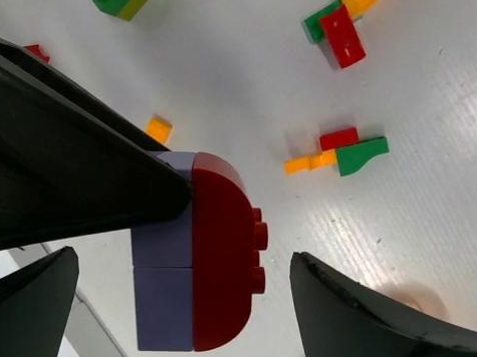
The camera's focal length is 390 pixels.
Planning a pinch grasp on the purple lego at (163, 290): how wide is it? (Unit: centimeters)

1.8

Check the length of the red lego at (338, 27). (Unit: centimeters)

3.2

how far away is the red lego at (338, 27) from the camera in this shot
(Unit: centimeters)

23.2

